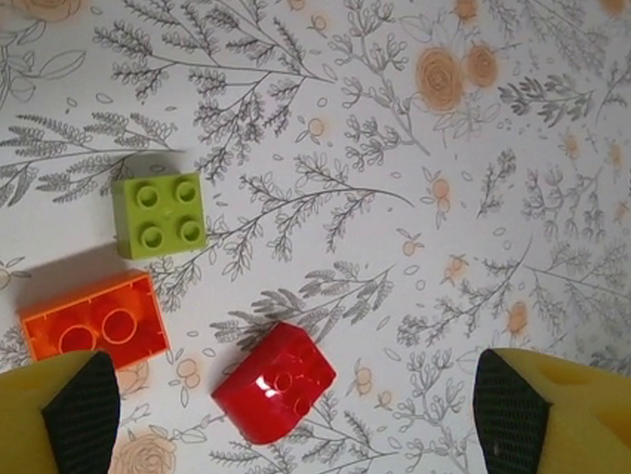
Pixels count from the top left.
- After a left-right flip of the image, is the lime green brick seen at column 159, row 214 to the left or right of the red brick seen at column 276, row 381?
- Right.
- Imagine showing someone this image flipped left-to-right; which object would they see farther left, the lime green brick seen at column 159, row 214 or the red brick seen at column 276, row 381?
- The red brick.
- Reading the photo as a north-up map, which of the red brick seen at column 276, row 381 or the lime green brick seen at column 159, row 214 would you reach first when walking in from its northern edge?
- The lime green brick.
